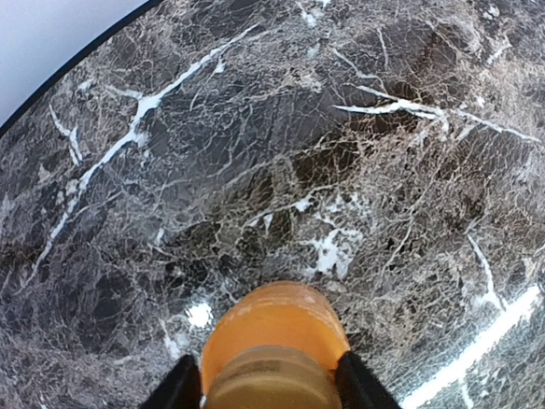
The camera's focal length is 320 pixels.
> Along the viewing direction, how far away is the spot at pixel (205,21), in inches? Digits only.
8.5
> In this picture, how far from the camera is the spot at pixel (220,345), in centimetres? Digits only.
10.4
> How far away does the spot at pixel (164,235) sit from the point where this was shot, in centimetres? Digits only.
19.7
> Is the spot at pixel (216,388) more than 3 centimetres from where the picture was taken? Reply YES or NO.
YES
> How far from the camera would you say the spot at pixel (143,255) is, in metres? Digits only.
0.196
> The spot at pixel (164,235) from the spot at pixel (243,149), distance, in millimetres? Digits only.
75
